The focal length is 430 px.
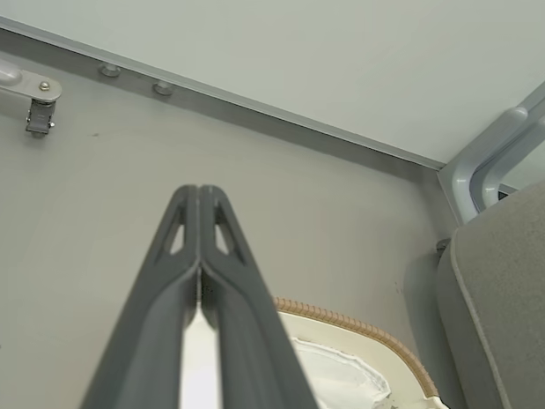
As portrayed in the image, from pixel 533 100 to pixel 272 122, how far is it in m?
0.430

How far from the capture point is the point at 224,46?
0.643 metres

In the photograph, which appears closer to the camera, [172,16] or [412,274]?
[172,16]

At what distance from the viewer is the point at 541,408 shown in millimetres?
506

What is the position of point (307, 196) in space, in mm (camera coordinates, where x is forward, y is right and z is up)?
(771, 59, 16)

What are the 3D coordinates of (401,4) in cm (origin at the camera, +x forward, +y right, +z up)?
(62.3, 17.9, 27.9)

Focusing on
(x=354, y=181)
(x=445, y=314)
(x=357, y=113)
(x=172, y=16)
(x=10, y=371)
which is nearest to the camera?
(x=10, y=371)

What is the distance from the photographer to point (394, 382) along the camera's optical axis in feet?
1.555

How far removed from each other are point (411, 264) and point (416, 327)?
0.117 meters

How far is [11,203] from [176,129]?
0.304m

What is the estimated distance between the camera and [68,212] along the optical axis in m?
0.531

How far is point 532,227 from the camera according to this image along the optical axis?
56.8 cm

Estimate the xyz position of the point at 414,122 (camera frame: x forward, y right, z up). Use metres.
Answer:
(0.797, 0.242, 0.143)

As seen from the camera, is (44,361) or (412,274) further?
(412,274)

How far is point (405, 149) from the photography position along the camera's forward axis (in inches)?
33.44

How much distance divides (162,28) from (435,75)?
1.419ft

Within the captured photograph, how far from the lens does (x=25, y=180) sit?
1.729 ft

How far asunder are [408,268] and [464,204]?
17.3cm

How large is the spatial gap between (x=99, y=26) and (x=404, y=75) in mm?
482

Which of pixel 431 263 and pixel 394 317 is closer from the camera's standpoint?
pixel 394 317

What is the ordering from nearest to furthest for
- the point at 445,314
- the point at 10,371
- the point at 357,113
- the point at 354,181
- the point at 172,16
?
the point at 10,371 → the point at 172,16 → the point at 445,314 → the point at 357,113 → the point at 354,181

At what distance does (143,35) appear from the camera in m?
0.616

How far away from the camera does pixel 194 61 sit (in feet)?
2.167
